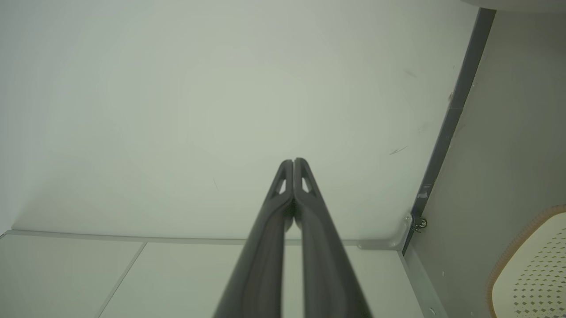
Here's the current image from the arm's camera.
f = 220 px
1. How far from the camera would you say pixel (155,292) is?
roughly 83.2 centimetres
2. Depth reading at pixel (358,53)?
roughly 62.3 centimetres
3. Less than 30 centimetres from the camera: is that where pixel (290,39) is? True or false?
false
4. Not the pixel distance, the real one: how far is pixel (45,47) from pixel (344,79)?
roughly 91.0 centimetres
